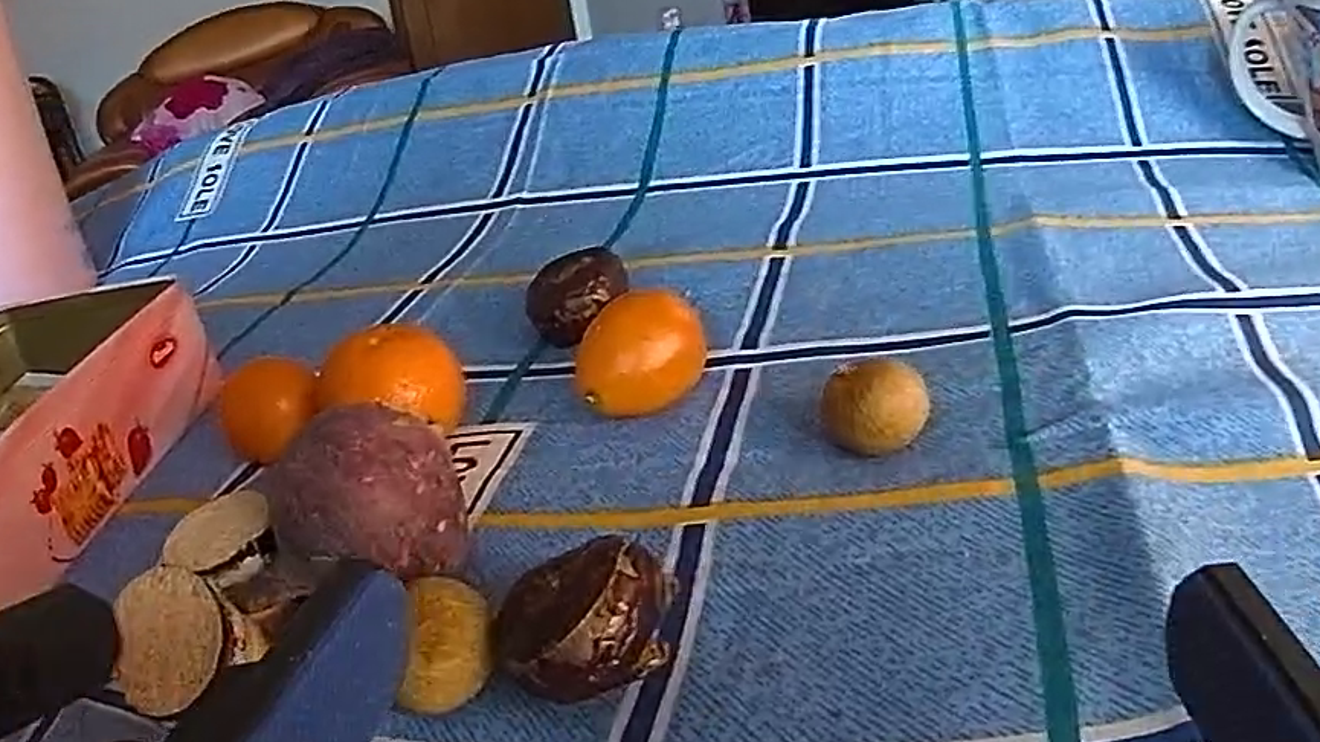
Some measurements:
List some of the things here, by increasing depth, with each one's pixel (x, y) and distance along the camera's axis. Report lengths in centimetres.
1. dark brown wrinkled fruit: [583, 623]; 15.7 cm
2. small yellow-brown fruit: [449, 657]; 16.6 cm
3. dark brown wrinkled fruit: [269, 593]; 18.0 cm
4. dark brown wrinkled fruit: [374, 484]; 18.2 cm
5. small yellow-brown fruit: [872, 406]; 22.9 cm
6. orange fruit: [403, 367]; 25.5 cm
7. orange fruit: [263, 403]; 25.8 cm
8. orange fruit: [646, 350]; 26.0 cm
9. dark brown wrinkled fruit: [571, 289]; 31.1 cm
10. brown leather sofa: [249, 43]; 332.2 cm

